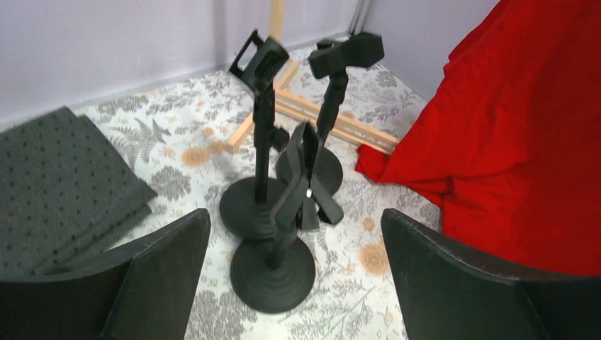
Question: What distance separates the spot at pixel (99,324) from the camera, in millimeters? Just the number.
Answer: 66

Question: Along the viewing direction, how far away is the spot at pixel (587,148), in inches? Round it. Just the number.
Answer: 16

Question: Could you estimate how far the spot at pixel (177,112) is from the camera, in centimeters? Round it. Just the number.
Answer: 53

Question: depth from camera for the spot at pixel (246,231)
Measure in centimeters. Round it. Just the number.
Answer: 40

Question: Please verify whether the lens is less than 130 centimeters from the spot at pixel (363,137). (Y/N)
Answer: Y

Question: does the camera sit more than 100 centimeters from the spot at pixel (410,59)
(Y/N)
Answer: N

